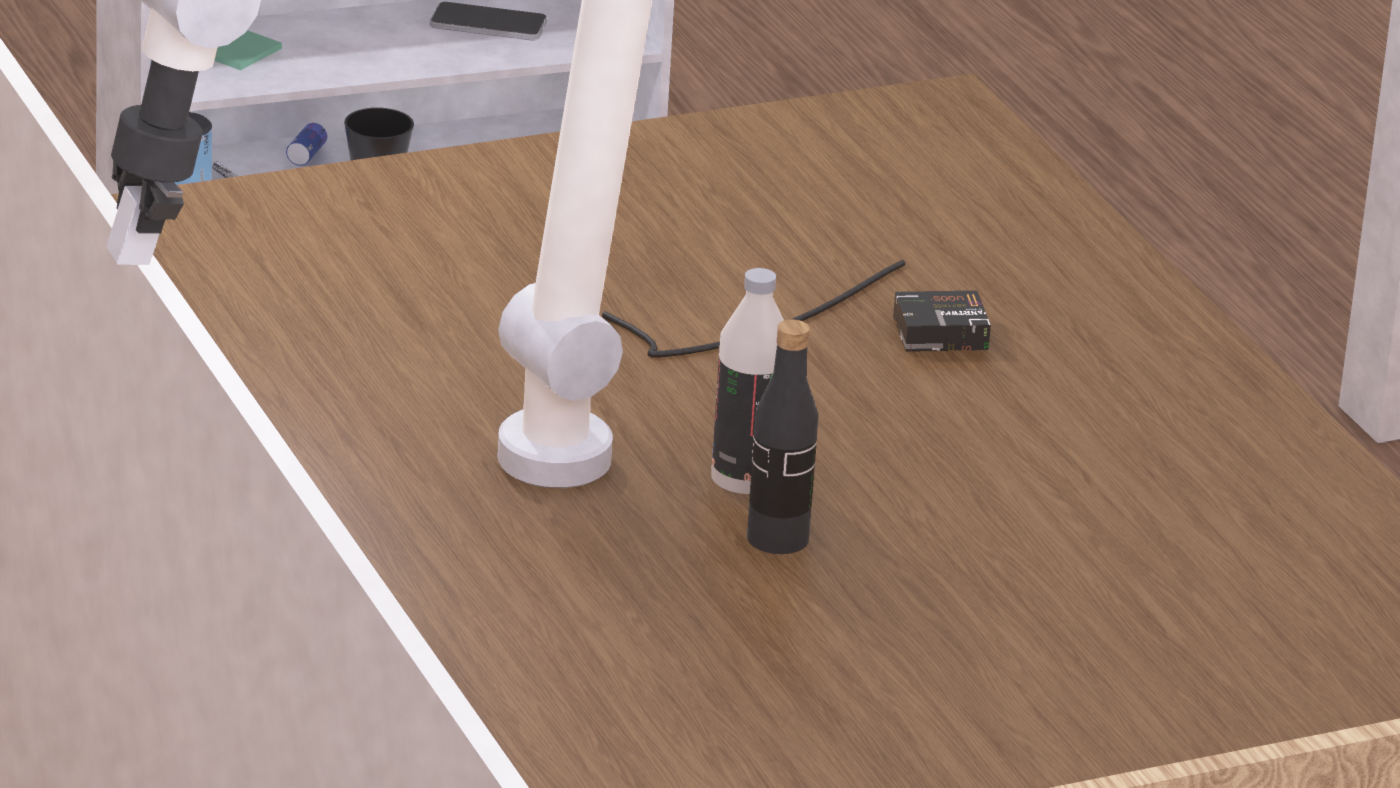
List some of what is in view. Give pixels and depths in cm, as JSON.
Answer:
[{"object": "box", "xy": [126, 233], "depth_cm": 471.0}]

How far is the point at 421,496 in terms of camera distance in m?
5.061

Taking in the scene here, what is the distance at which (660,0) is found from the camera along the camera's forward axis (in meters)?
6.560

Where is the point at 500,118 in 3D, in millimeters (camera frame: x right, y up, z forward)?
(-259, 357, 6789)

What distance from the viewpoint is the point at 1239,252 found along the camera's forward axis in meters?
7.373

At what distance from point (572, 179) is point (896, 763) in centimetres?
66.9

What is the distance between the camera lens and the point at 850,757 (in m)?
4.700

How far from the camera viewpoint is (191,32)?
15.088 feet

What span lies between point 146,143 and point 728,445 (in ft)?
2.379

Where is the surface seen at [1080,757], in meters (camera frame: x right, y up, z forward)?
(0.343, -0.328, 4.722)

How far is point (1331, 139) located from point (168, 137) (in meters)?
3.360

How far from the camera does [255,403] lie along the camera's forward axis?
15.401ft

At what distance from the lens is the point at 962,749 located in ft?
15.492

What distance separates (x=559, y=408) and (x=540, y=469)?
2.46 inches

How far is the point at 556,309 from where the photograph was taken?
5.020 metres

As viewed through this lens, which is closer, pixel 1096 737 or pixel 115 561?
pixel 1096 737

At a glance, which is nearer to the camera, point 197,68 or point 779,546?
point 197,68
